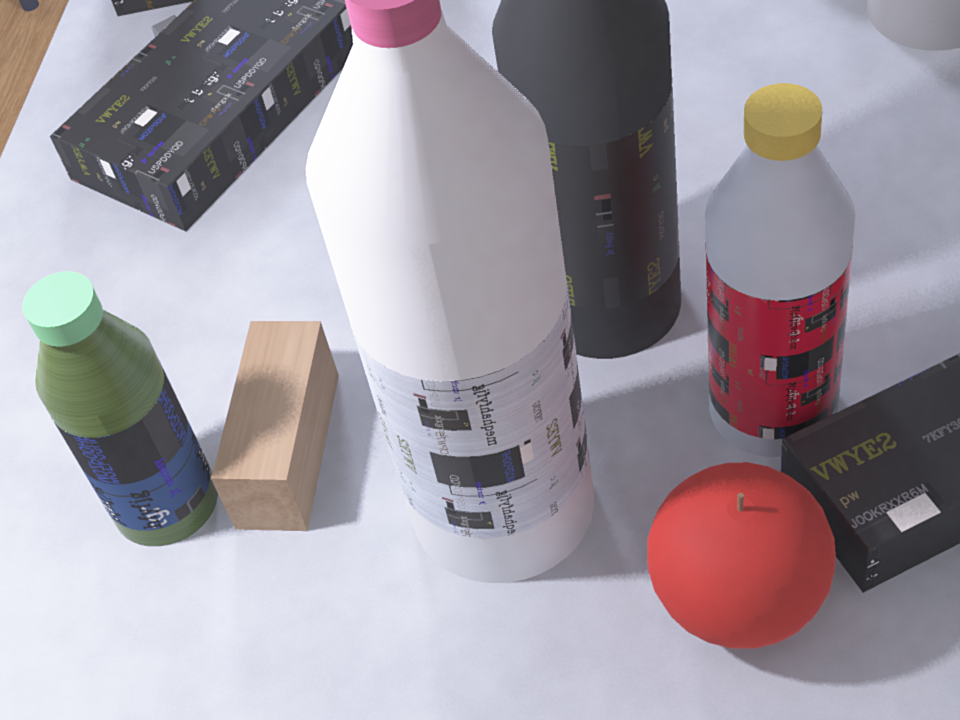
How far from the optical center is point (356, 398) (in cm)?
78.8

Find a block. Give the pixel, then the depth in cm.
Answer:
(276,426), 72.6 cm

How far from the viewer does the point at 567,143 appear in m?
0.67

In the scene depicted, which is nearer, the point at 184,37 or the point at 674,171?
the point at 674,171

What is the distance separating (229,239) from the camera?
869 mm

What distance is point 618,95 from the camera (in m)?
0.65

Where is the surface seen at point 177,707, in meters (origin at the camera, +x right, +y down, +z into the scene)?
(-0.136, 0.156, 0.693)

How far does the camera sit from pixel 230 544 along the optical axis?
743 millimetres

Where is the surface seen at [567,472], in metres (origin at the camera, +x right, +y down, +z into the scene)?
(0.038, 0.049, 0.671)

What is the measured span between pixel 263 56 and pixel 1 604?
0.35 metres

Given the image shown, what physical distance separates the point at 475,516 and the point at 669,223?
0.17 metres

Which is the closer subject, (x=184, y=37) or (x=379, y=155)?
(x=379, y=155)

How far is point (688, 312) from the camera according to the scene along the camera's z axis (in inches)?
31.26

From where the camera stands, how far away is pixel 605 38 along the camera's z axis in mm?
629

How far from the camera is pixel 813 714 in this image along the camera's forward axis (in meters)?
0.65

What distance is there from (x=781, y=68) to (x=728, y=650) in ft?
1.23

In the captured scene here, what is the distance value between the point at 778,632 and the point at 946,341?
0.669ft

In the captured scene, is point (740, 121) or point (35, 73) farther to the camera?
point (35, 73)
